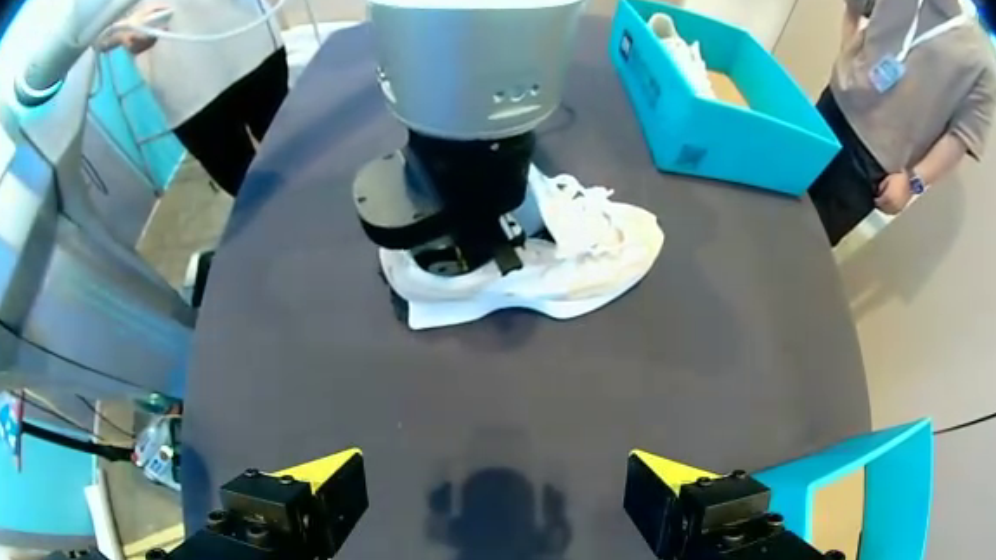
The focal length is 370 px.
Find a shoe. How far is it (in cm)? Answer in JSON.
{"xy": [605, 245], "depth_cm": 32.2}
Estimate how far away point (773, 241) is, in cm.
41.0
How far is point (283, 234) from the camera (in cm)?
41.9
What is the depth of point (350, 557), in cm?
29.3
